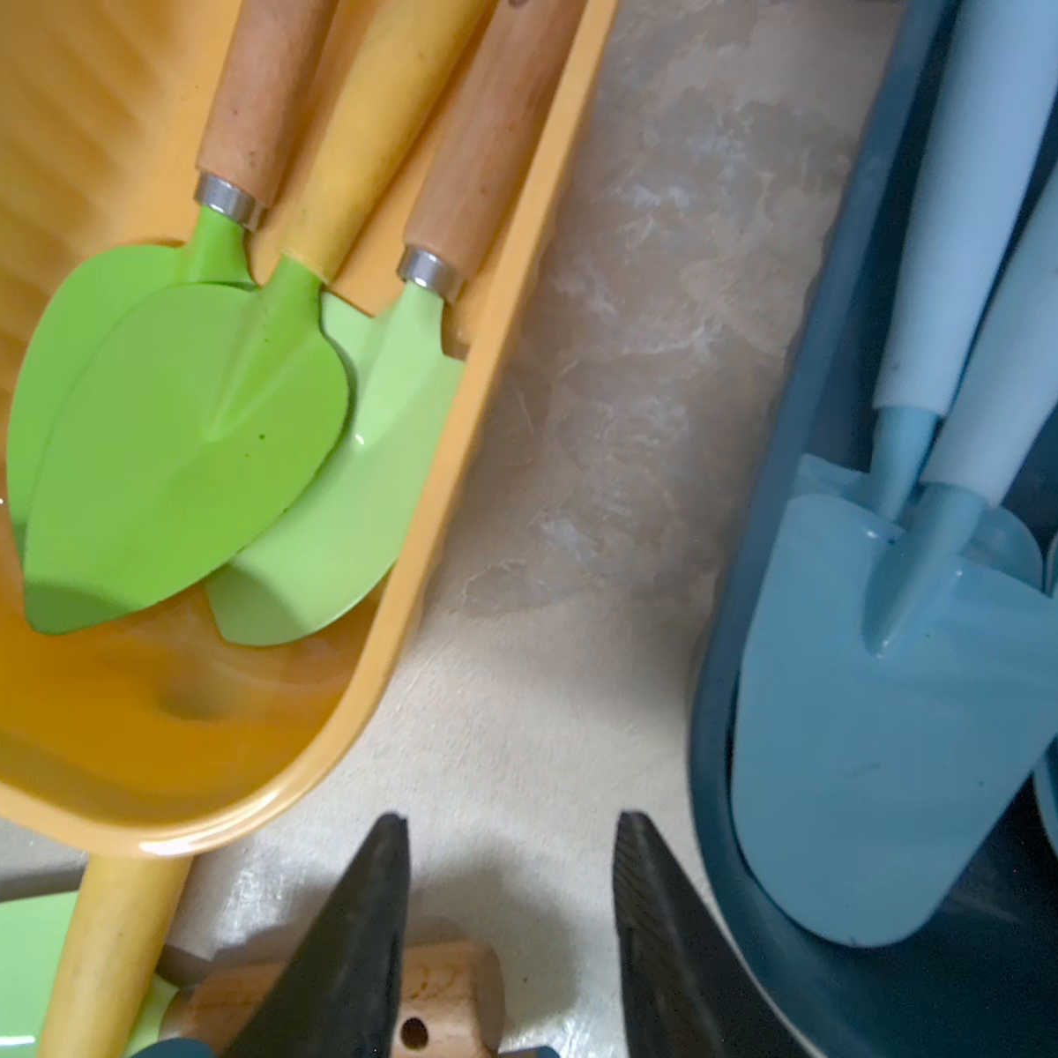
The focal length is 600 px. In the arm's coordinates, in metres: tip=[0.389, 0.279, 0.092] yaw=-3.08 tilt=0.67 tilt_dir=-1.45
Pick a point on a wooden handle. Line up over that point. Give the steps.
Wooden handle: pixel (442, 998)
Where the gripper would land: (526, 776)
Offset right in the picture ~ -0.018 m
Offset up in the picture ~ -0.040 m
Picture right, in the arm's axes = (cos(yaw), sin(yaw)) = (cos(-3.08), sin(-3.08)) = (-0.998, -0.062)
Picture up, in the arm's axes = (-sin(yaw), cos(yaw)) = (0.062, -0.998)
Move = offset right * picture right + offset up * picture up = -0.018 * (-0.998, -0.062) + (-0.040) * (0.062, -0.998) = (0.015, 0.041) m
Goal = tip + move = (0.389, 0.279) + (0.015, 0.041) = (0.404, 0.320) m
Length of the move = sqrt(0.015**2 + 0.041**2) = 0.044 m
Lined up before moving (within 0.02 m)? 0.044 >= 0.02, so no
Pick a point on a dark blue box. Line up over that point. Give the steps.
Dark blue box: pixel (714, 696)
Where the gripper would land: (526, 776)
Offset right in the picture ~ 0.035 m
Offset up in the picture ~ 0.025 m
Picture right, in the arm's axes = (cos(yaw), sin(yaw)) = (cos(-3.08), sin(-3.08)) = (-0.998, -0.062)
Picture up, in the arm's axes = (-sin(yaw), cos(yaw)) = (0.062, -0.998)
Move = offset right * picture right + offset up * picture up = 0.035 * (-0.998, -0.062) + 0.025 * (0.062, -0.998) = (-0.033, -0.027) m
Goal = tip + move = (0.389, 0.279) + (-0.033, -0.027) = (0.356, 0.252) m
Length of the move = sqrt((-0.033)**2 + (-0.027)**2) = 0.043 m
Lined up before moving (within 0.02 m)? 0.043 >= 0.02, so no
